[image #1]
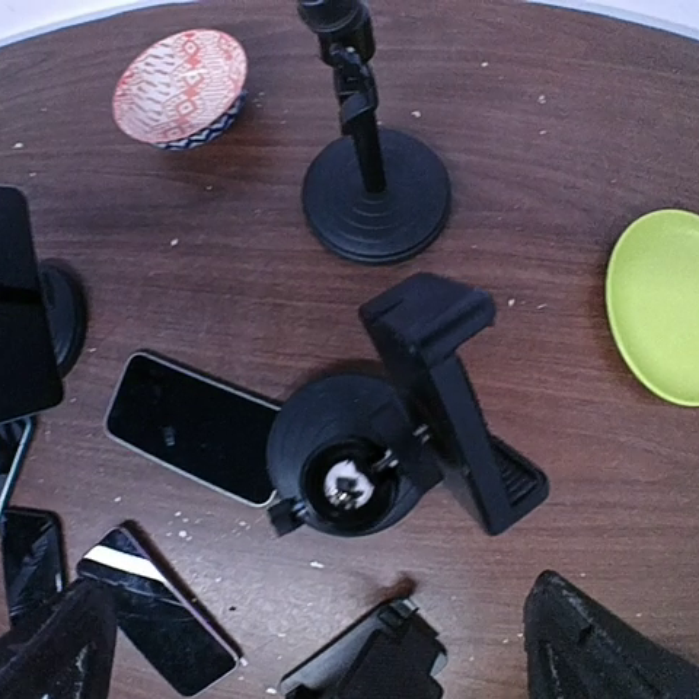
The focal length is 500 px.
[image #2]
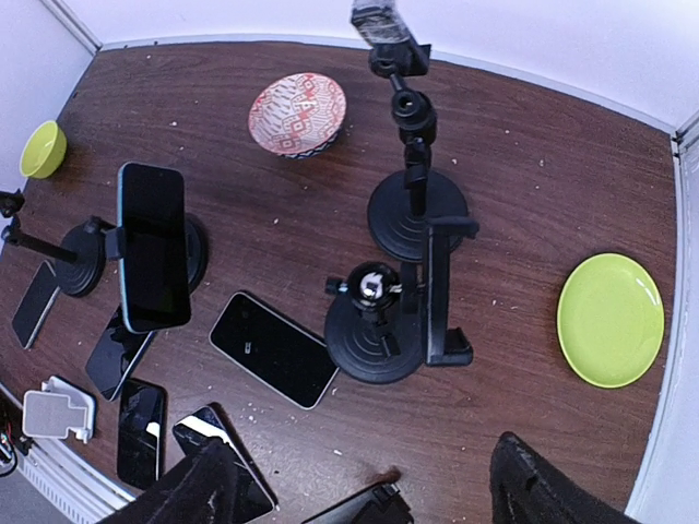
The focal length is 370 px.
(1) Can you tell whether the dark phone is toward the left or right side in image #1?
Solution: left
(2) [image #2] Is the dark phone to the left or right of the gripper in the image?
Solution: left
